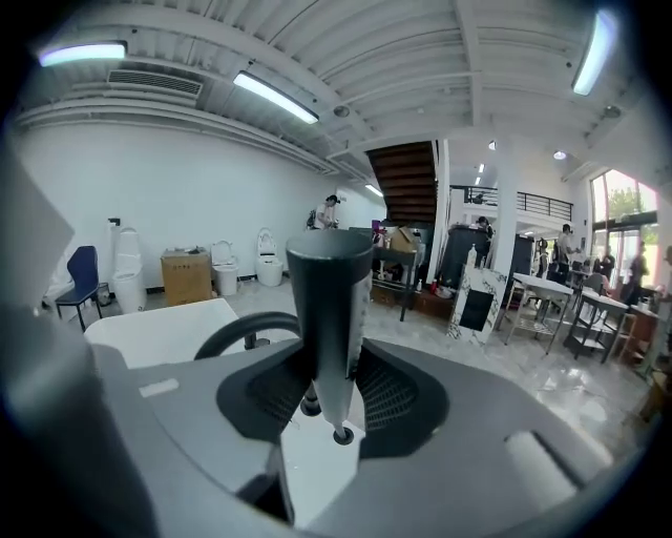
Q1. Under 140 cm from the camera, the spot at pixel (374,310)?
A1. No.

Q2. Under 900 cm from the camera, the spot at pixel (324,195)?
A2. Yes.

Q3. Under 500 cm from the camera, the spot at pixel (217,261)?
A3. Yes.

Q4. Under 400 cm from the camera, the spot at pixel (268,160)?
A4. Yes.

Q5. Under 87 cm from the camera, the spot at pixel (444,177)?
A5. No.

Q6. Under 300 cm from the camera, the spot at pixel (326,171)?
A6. No.

